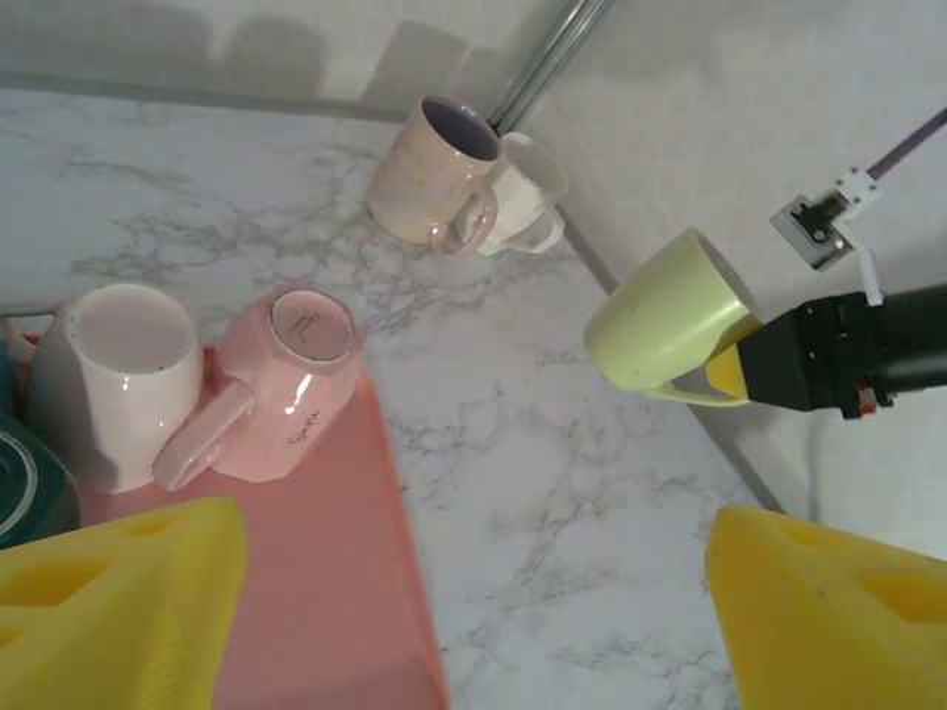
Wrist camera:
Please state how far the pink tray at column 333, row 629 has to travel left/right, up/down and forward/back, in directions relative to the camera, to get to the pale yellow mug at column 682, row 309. 21.3cm to the right, 18.8cm up, 2.8cm forward
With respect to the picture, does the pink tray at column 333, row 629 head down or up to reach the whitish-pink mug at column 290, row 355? up
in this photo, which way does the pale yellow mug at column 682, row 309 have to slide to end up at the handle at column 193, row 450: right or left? left
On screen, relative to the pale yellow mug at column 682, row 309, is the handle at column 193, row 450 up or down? down
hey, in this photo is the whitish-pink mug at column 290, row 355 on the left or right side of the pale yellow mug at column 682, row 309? left
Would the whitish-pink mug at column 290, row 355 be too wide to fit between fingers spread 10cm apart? no
